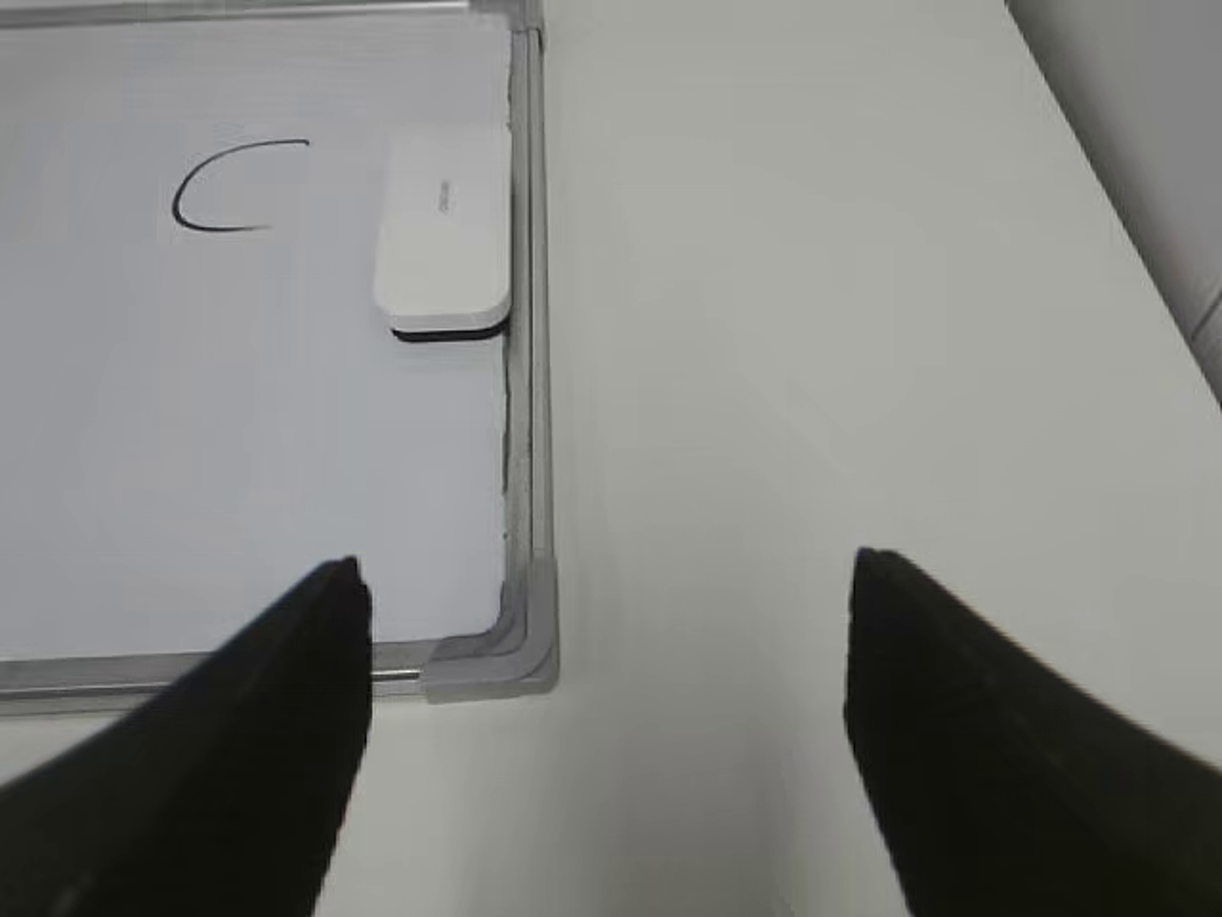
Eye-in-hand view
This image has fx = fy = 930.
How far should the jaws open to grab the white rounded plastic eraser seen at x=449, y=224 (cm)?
6.0

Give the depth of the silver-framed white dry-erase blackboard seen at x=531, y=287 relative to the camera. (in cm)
44.7

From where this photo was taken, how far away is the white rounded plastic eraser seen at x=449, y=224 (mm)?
433

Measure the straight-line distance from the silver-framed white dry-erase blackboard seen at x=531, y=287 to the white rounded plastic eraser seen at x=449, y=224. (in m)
0.048

